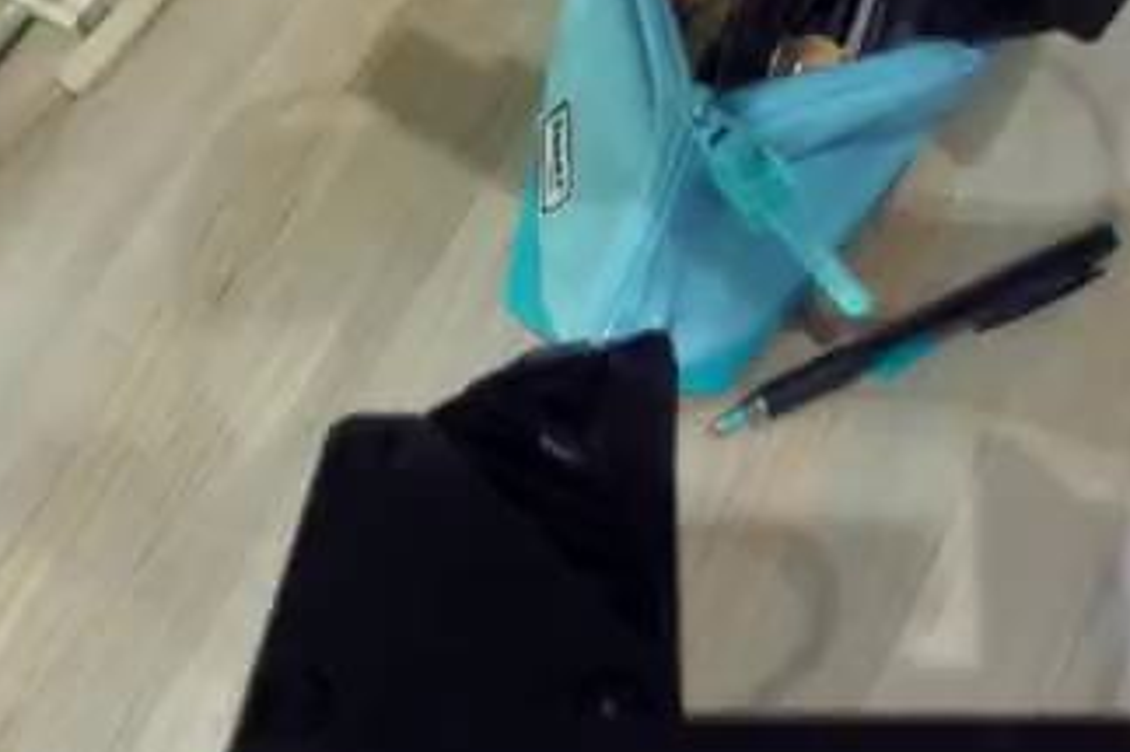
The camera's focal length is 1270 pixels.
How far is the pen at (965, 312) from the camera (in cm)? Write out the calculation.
Physical size ≈ 14.3 cm
Opposite edges: (717, 432), (1118, 240)
Size in pixels = √((1118 − 717)² + (432 − 240)²) = 445 px
Distance = focal length × physical size ÷ size in pixels = 1270 × 14.3 ÷ 445 = 40.8 cm
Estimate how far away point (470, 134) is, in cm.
42.6
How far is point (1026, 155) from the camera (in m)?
0.43
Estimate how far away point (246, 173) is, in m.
0.42
